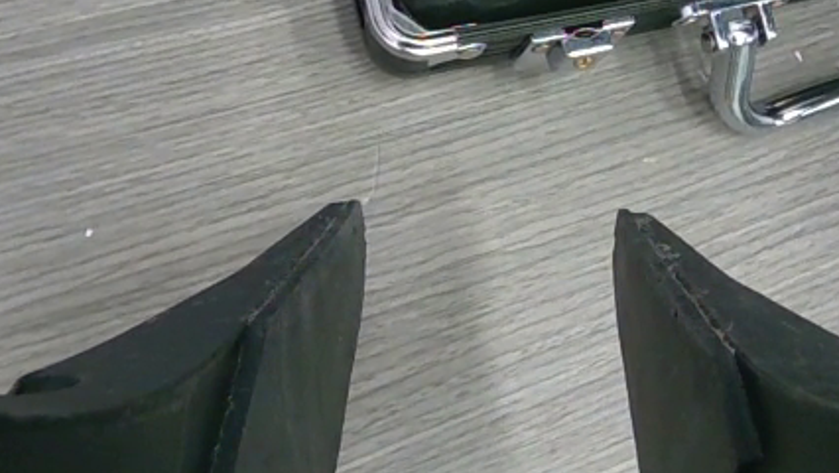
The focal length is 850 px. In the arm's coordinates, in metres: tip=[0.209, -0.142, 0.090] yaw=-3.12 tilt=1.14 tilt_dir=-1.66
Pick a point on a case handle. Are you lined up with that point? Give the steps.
Case handle: pixel (741, 22)
Where the gripper would land if lowered vertically: (414, 268)
Offset right in the picture: about 0.082 m
Offset up in the picture: about 0.063 m
Picture right, in the arm's axes = (cos(yaw), sin(yaw)) = (cos(-3.12), sin(-3.12)) = (-1.000, -0.022)
Picture up, in the arm's axes = (-sin(yaw), cos(yaw)) = (0.022, -1.000)
Move = offset right * picture right + offset up * picture up = 0.082 * (-1.000, -0.022) + 0.063 * (0.022, -1.000) = (-0.081, -0.065) m
New position = tip + move = (0.209, -0.142) + (-0.081, -0.065) = (0.128, -0.207) m
Distance to move = sqrt((-0.081)^2 + (-0.065)^2) = 0.104 m
Lined up (within 0.02 m)? 0.104 >= 0.02, so no
